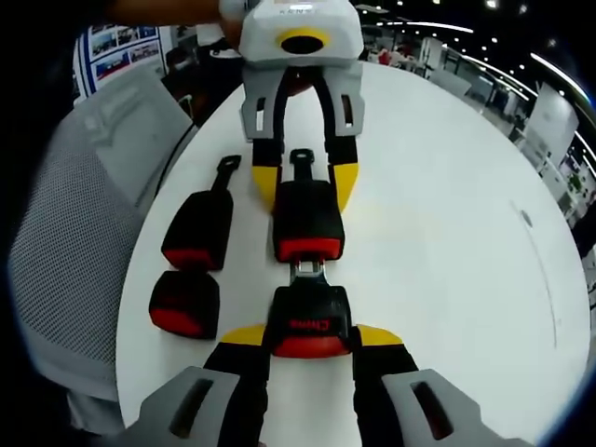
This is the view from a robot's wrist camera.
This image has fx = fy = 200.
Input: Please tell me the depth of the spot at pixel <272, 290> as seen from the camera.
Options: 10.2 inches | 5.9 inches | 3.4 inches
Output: 5.9 inches
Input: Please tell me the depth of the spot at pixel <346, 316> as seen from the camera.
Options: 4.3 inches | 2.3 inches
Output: 4.3 inches
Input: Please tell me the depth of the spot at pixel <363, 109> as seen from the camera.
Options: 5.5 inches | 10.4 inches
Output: 5.5 inches
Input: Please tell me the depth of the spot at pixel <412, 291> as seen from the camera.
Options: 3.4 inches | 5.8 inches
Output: 5.8 inches
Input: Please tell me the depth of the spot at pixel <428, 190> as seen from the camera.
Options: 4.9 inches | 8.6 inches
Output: 8.6 inches
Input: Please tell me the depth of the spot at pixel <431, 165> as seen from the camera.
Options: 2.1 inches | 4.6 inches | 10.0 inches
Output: 10.0 inches
